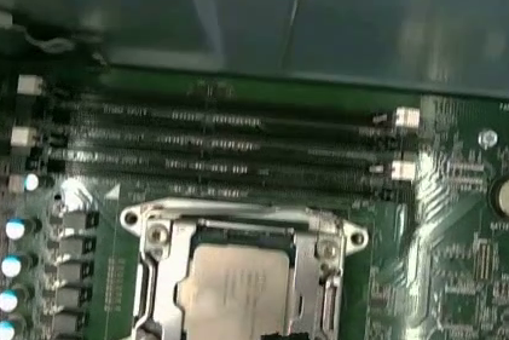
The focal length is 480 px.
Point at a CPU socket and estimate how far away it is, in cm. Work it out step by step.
Location: (233, 272)
Edge pixels: (135, 286), (340, 305)
Apparent size = sqrt((340 - 135)^2 + (305 - 286)^2) = 206 px
Real size ≈ 8.3 cm
Distance from the camera = focal length * real size / apparent size = 480 * 8.3 / 206 = 19.3 cm
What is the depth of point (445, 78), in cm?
18.1
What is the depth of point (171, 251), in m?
0.192
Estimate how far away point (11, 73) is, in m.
0.202
